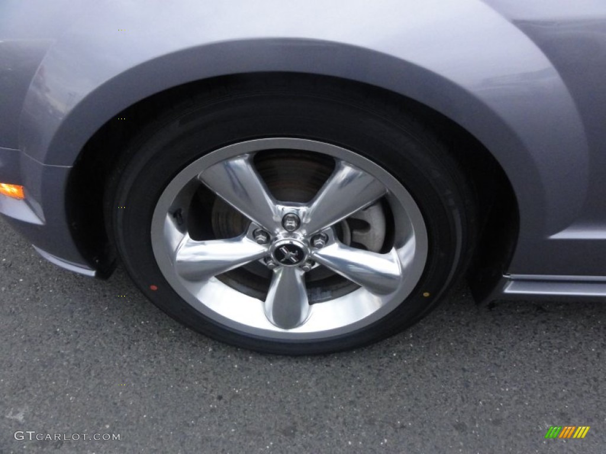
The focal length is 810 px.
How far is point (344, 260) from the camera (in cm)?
163.7
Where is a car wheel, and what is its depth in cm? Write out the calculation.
Location: (291, 216)
Edge pixels: (109, 203), (470, 230)
Size in pixels = √((470 - 109)² + (230 - 203)²) = 362 px
Physical size ≈ 70.0 cm
Depth = focal length × physical size / size in pixels = 810 × 70.0 / 362 = 156.6 cm
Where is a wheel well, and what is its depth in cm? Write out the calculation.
Location: (160, 103)
Edge pixels: (78, 160), (511, 187)
Size in pixels = √((511 - 78)² + (187 - 160)²) = 434 px
Physical size ≈ 81.8 cm
Depth = focal length × physical size / size in pixels = 810 × 81.8 / 434 = 152.7 cm
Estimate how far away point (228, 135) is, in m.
1.420
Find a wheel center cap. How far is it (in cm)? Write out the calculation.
Location: (289, 252)
Edge pixels: (271, 251), (307, 253)
Size in pixels = √((307 - 271)² + (253 - 251)²) = 36 px
Physical size ≈ 7.1 cm
Depth = focal length × physical size / size in pixels = 810 × 7.1 / 36 = 159.8 cm
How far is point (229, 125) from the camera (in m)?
1.410
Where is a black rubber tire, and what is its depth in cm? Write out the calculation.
Location: (293, 120)
Edge pixels: (114, 172), (471, 196)
Size in pixels = √((471 - 114)² + (196 - 172)²) = 358 px
Physical size ≈ 63.5 cm
Depth = focal length × physical size / size in pixels = 810 × 63.5 / 358 = 143.7 cm
